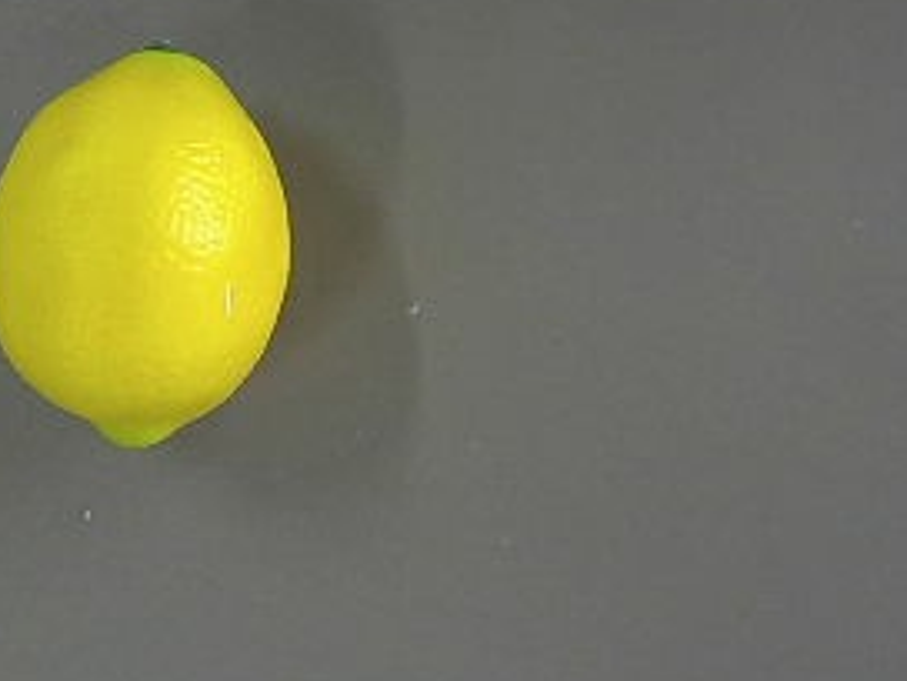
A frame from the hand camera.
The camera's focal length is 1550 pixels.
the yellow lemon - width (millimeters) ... 72
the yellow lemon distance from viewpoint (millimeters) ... 336
